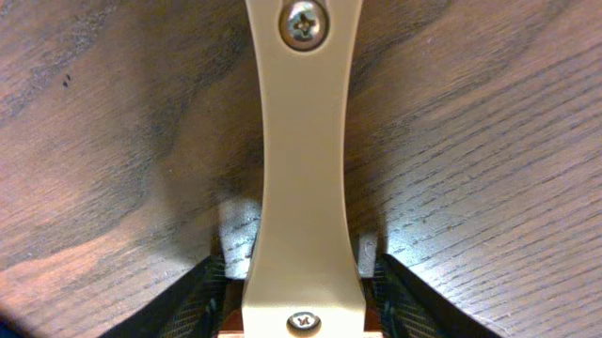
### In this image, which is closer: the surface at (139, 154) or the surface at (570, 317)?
the surface at (139, 154)

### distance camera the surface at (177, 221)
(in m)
0.090 m

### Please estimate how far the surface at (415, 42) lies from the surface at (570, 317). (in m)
0.109 m

